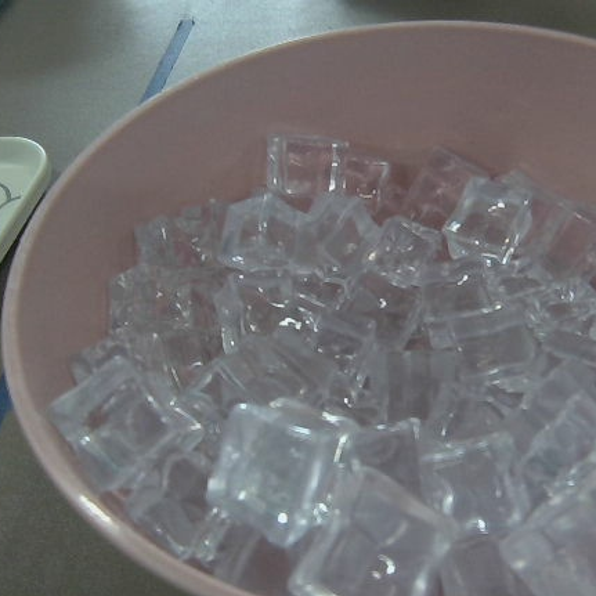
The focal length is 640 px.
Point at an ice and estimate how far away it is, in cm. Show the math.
Position in the image: (369, 566)
Edges: (323, 527), (432, 585)
Size in pixels = sqrt((432 - 323)**2 + (585 - 527)**2) = 123 px
Real size ~ 2.4 cm
Distance = focal length * real size / size in pixels = 640 * 2.4 / 123 = 12.5 cm
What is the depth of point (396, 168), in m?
0.24
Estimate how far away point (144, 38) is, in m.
0.44
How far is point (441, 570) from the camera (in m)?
0.13
